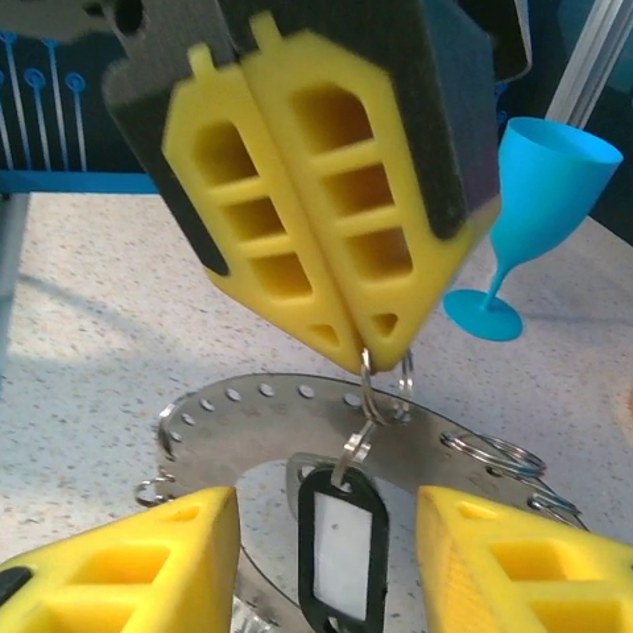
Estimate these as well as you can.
does the gripper need to shift left to line up with the blue goblet @ x=557, y=168
(yes/no) -> No
Along the viewing direction, how far away is the black-tagged key @ x=322, y=613? Use centimeters. -> 12.6
How much more forward travel do the fingers need to be level with the blue goblet @ x=557, y=168? Use centimeters. -> 28.8
Need the vertical delta between the gripper's pointing axis and the blue goblet @ x=557, y=168 in tool coordinates. Use centimeters. -> up by 1.2
Lining up with the black-tagged key @ x=322, y=613 — what's the left/right and up/down move for the gripper? Use centimeters. -> left by 0.1; down by 4.8
